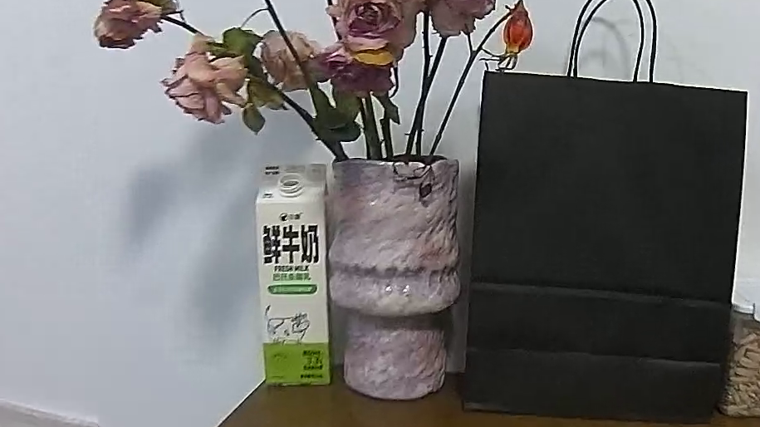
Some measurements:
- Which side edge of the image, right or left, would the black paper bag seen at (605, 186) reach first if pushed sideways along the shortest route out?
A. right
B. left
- A. right
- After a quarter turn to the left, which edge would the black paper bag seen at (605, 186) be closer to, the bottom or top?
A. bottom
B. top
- B. top
